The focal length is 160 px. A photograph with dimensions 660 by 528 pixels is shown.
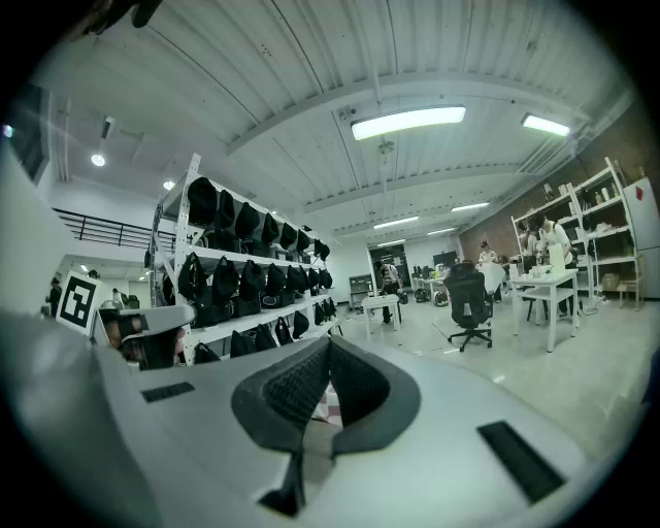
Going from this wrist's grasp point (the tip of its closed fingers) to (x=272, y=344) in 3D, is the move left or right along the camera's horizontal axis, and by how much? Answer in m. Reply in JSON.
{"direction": "left", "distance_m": 0.336}

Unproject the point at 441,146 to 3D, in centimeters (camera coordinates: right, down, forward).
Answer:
(170.6, -176.2, 174.1)

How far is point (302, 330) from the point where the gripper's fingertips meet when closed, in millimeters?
1296

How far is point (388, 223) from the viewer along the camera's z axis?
12.691 ft

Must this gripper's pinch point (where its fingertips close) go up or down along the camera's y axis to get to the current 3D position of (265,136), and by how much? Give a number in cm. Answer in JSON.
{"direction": "up", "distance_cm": 134.2}

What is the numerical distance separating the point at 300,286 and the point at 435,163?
297.2 cm

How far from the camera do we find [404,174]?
2487 millimetres

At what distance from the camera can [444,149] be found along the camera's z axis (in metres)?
1.77

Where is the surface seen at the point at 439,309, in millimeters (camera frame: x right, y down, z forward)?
(2825, 1220, 3433)

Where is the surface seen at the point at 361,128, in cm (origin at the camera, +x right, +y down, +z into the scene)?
(29.2, -124.2, 116.5)

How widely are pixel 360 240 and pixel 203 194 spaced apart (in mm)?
4907

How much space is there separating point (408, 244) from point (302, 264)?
15.227 ft

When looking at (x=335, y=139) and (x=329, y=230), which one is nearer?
(x=335, y=139)

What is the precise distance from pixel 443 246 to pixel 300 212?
4912mm

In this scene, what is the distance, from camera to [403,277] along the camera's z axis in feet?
16.89

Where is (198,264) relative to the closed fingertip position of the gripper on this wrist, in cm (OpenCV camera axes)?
(-61.4, -4.3, 50.3)

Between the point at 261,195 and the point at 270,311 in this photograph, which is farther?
the point at 261,195

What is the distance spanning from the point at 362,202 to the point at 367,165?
127.2 cm

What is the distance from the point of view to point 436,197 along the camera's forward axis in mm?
3404

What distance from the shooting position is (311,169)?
2.17 m

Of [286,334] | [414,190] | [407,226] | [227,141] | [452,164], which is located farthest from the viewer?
[407,226]

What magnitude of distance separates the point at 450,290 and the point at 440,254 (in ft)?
12.61

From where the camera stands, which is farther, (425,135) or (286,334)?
(425,135)

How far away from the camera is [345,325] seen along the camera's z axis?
389.0cm

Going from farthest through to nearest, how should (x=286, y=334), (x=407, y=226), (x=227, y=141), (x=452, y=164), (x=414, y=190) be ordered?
(x=407, y=226)
(x=414, y=190)
(x=452, y=164)
(x=227, y=141)
(x=286, y=334)

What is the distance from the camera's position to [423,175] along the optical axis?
2.46 meters

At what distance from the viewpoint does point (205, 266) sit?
0.83m
